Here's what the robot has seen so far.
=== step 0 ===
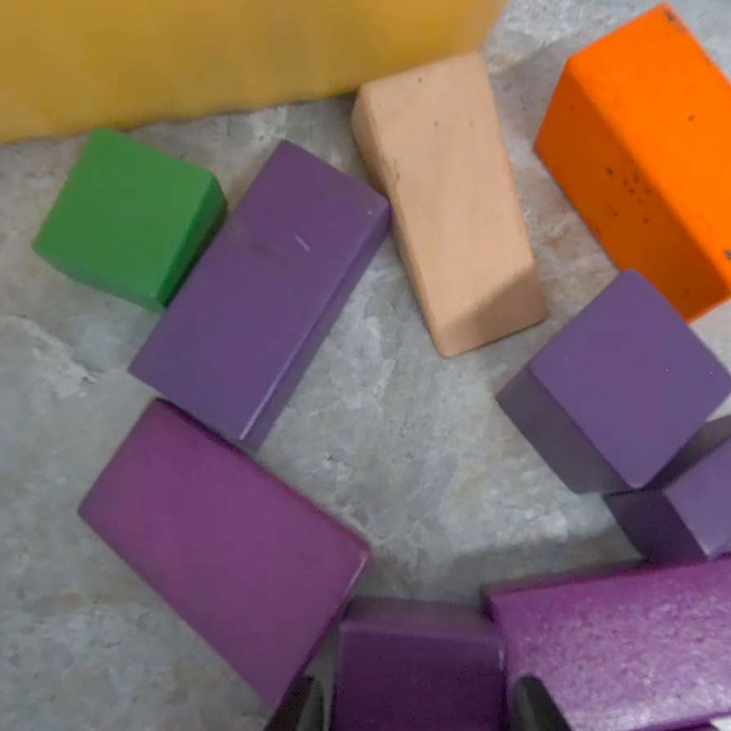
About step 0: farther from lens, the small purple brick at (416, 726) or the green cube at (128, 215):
green cube
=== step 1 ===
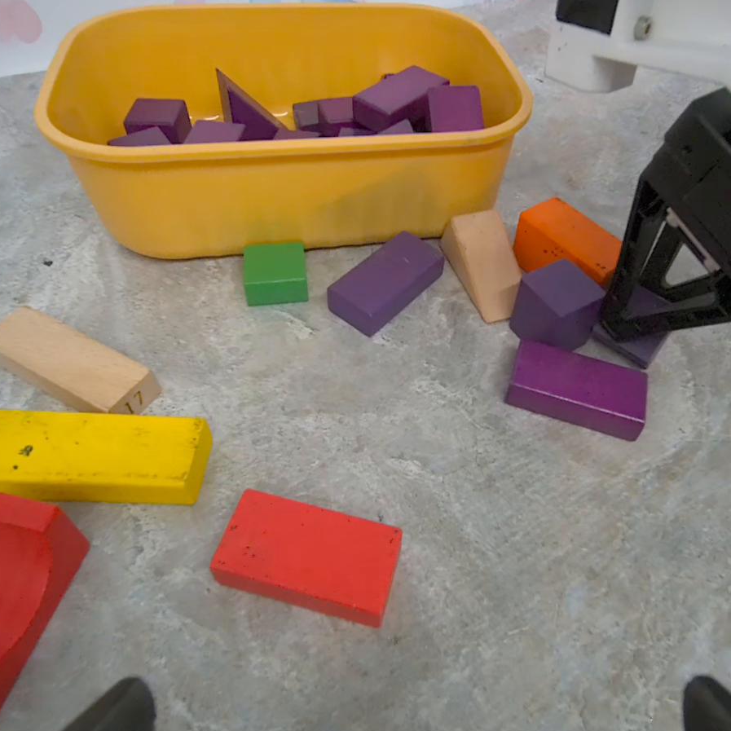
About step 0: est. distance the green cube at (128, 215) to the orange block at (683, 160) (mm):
119
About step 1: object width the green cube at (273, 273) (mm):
30
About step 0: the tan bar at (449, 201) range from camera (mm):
125
